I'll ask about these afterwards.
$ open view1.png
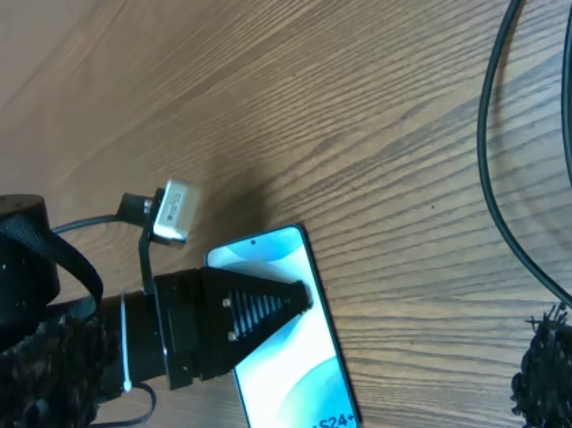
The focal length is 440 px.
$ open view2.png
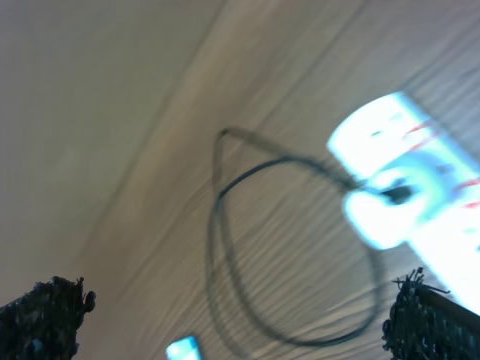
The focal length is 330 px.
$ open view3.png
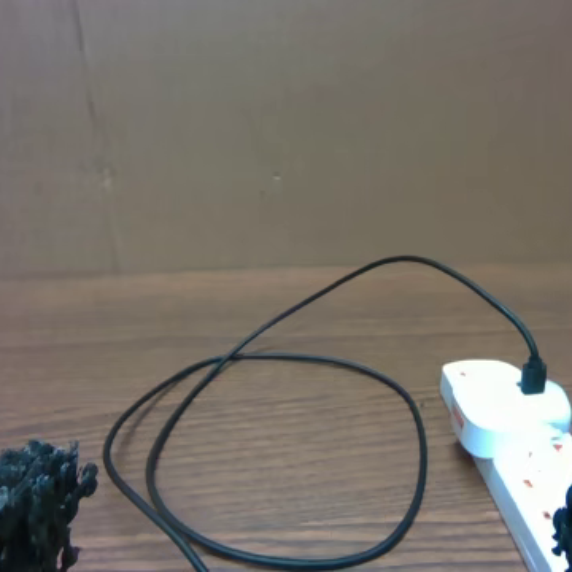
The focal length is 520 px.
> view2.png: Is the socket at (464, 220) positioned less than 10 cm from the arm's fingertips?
no
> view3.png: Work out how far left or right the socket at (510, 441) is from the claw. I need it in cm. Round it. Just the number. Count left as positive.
-11
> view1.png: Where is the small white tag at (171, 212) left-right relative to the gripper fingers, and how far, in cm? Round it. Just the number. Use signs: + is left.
10
